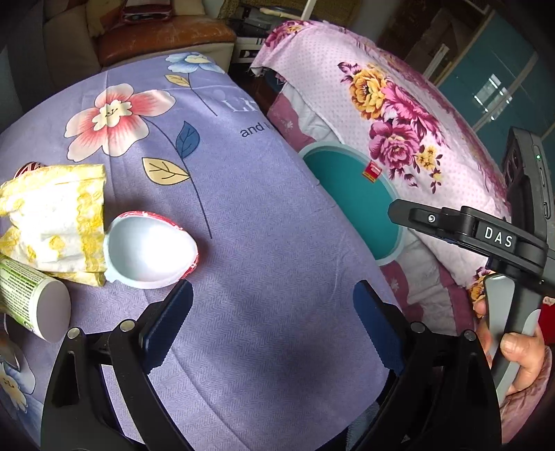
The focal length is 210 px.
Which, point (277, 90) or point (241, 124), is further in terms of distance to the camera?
point (277, 90)

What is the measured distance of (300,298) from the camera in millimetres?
171

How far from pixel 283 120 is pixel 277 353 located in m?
0.686

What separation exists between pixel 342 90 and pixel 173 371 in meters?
0.590

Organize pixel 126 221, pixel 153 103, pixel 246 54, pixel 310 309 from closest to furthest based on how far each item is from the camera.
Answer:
pixel 126 221 < pixel 310 309 < pixel 153 103 < pixel 246 54

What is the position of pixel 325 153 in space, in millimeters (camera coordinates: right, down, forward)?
(102, -133, 371)

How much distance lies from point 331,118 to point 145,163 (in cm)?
47.4

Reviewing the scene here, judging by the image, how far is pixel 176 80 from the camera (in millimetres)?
252

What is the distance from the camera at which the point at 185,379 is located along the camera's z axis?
0.387 feet

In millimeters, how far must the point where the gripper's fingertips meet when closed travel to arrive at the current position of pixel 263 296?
40

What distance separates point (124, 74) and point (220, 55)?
759 millimetres

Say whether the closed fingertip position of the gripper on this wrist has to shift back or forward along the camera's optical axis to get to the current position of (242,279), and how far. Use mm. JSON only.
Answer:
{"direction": "forward", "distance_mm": 34}

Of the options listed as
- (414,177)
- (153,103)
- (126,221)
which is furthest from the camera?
(414,177)

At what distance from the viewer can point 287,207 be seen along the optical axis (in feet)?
0.674

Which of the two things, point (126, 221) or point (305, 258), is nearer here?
point (126, 221)

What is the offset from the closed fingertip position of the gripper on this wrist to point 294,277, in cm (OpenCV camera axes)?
(2.0, 1.0, 4.7)

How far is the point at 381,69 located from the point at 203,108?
0.468 meters

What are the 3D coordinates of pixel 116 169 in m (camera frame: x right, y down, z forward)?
(-0.157, -0.057, 0.169)

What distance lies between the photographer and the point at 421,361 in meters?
0.046

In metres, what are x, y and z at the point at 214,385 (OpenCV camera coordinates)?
(-0.042, 0.119, 0.122)

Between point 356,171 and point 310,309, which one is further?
point 356,171

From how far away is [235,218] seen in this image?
186mm

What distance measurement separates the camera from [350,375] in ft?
0.493

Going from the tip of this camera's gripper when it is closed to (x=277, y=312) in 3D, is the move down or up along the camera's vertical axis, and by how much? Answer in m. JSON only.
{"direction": "down", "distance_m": 0.034}

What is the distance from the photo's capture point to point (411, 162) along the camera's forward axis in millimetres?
372

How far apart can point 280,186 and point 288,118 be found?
519 mm

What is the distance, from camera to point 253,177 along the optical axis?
21.0 centimetres
